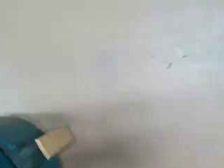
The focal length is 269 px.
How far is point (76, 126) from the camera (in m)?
0.538
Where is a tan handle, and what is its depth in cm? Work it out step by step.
Pixel: (54, 141)
Edges: (50, 131), (60, 150)
Apparent span = sqrt((60 - 50)^2 + (150 - 131)^2) = 21 px
Physical span: about 4.1 cm
Distance = focal length * physical span / apparent span = 269 * 4.1 / 21 = 52.5 cm
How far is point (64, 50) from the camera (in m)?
0.515
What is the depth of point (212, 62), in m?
0.506
